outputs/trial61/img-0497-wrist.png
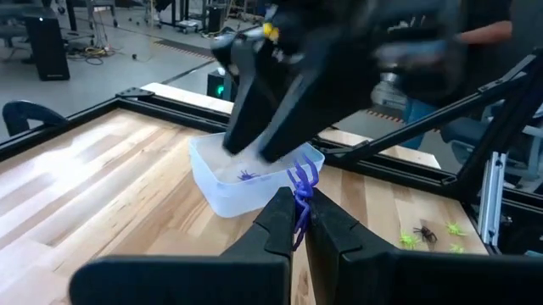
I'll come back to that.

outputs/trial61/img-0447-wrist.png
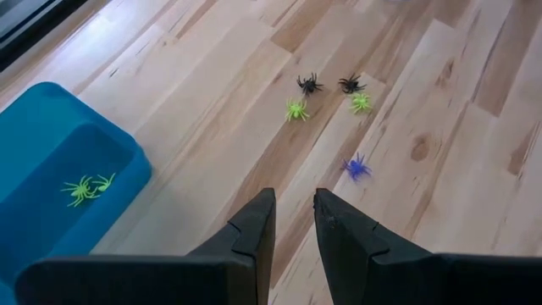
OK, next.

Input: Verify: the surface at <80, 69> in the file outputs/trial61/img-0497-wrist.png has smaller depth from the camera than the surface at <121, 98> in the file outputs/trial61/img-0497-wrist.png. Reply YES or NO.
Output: NO.
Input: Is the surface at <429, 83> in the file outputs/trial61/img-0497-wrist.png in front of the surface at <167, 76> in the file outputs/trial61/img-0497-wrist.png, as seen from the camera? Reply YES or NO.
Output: YES.
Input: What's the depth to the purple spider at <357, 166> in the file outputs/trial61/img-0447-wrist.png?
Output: 0.32 m.
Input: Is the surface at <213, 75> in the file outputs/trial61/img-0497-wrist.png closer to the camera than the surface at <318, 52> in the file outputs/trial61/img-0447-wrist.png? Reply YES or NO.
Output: NO.
